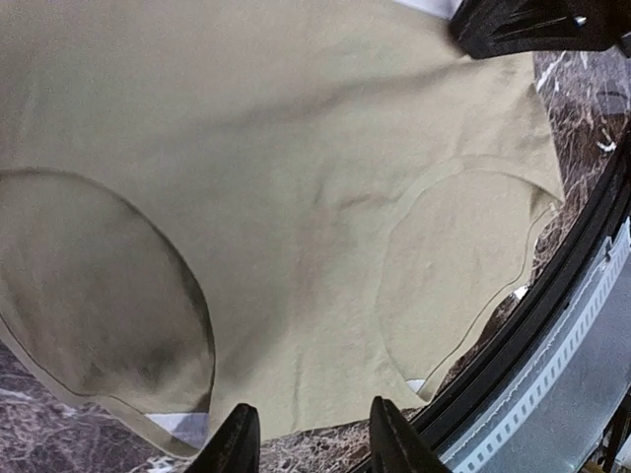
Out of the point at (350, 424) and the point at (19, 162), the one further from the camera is the point at (350, 424).
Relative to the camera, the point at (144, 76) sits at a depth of 4.3 in.
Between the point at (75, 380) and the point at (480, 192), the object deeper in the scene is the point at (480, 192).
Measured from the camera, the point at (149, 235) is 4.6 in away.
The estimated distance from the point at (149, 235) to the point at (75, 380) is 2.9 in.
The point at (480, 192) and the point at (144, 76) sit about 6.7 in from each other.
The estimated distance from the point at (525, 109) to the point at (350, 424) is 8.5 in.
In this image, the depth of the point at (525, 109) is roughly 6.9 in.
